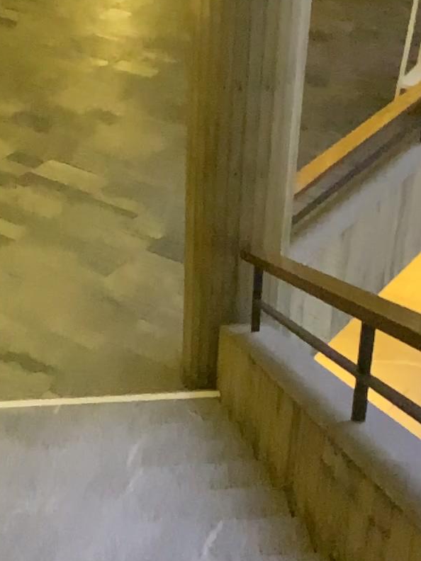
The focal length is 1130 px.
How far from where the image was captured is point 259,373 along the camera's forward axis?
455cm

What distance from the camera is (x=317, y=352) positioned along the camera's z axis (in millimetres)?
4259

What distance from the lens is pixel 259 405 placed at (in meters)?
4.55

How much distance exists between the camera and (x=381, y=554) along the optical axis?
2.95 meters

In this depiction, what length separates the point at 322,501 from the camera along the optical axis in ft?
11.9

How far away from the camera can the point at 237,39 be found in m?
4.93

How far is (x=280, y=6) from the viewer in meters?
4.88
